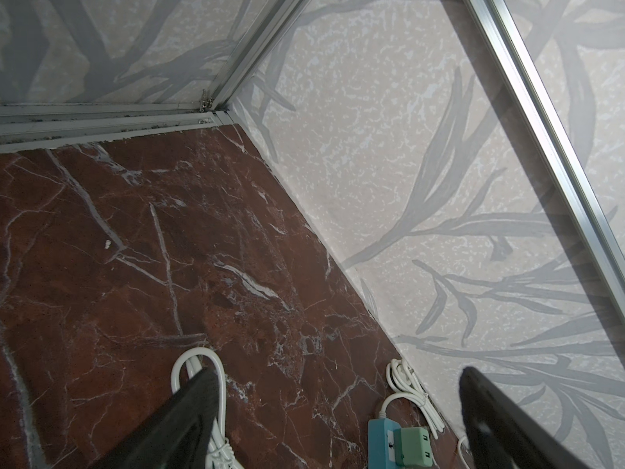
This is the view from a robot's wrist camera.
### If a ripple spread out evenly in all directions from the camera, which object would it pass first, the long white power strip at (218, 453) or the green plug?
The long white power strip

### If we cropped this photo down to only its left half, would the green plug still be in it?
No

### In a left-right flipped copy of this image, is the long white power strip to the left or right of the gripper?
Right

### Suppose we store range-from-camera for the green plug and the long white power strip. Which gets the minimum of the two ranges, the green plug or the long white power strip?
The long white power strip

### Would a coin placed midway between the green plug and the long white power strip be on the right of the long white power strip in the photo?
Yes

